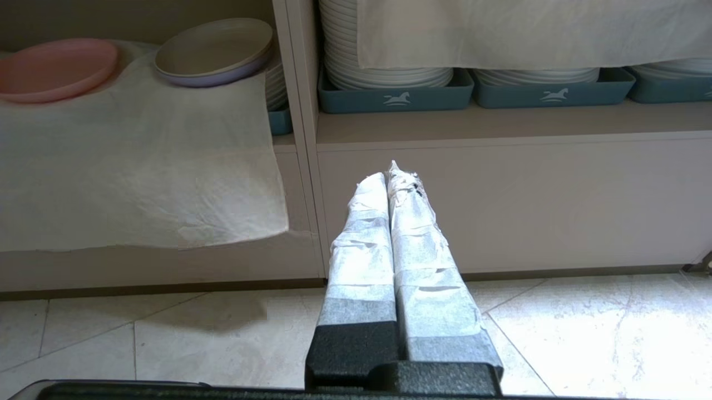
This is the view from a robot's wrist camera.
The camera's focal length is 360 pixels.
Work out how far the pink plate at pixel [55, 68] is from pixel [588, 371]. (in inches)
43.8
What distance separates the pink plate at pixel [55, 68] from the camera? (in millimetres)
620
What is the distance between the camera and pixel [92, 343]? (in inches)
29.6
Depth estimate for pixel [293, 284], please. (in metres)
0.811
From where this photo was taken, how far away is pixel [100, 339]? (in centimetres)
75.6
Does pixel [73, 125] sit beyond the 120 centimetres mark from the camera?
No
